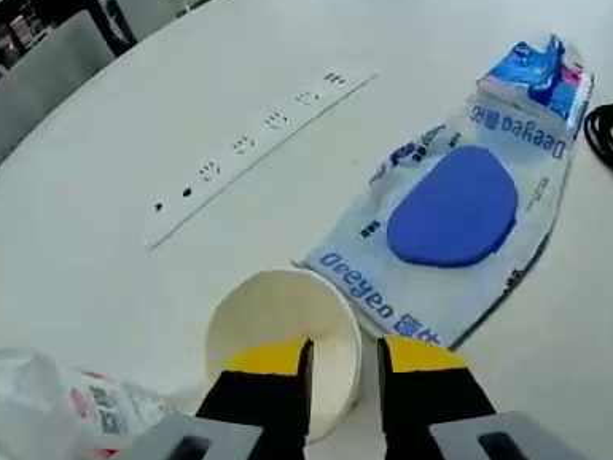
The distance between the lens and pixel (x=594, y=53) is 10.8 inches.
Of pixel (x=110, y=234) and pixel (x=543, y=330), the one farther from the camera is pixel (x=110, y=234).
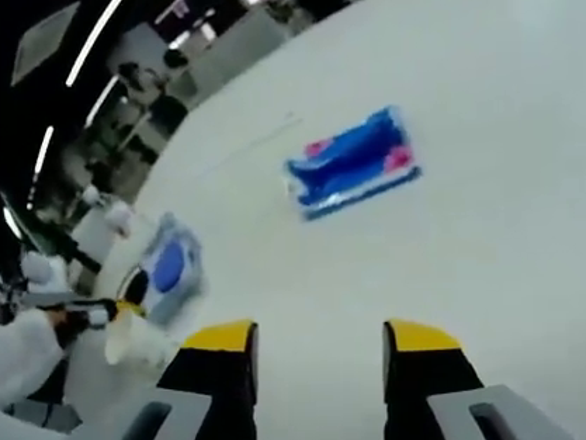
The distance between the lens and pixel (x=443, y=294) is 7.0 inches.
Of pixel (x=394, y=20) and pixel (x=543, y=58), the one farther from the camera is pixel (x=394, y=20).
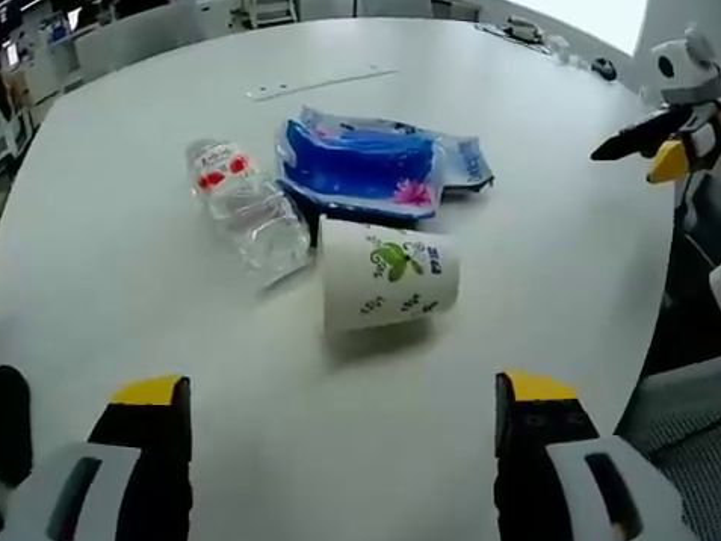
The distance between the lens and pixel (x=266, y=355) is 7.7 inches.
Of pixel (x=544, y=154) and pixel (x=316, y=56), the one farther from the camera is pixel (x=316, y=56).
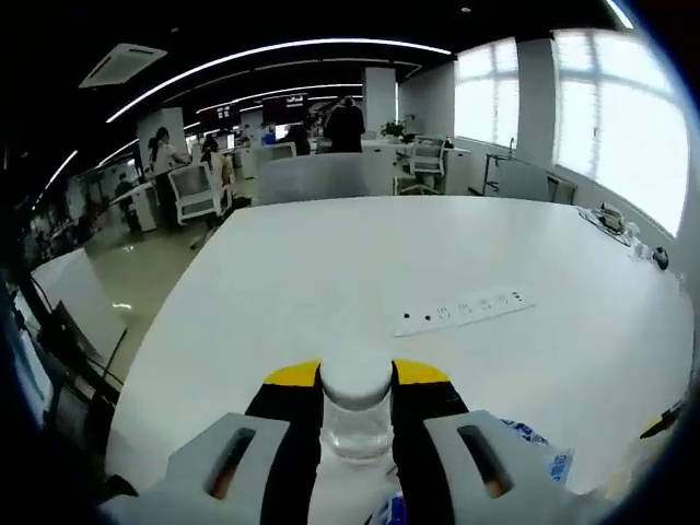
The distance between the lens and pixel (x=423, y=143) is 108.4 inches.
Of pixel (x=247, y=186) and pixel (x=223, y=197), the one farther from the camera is pixel (x=247, y=186).
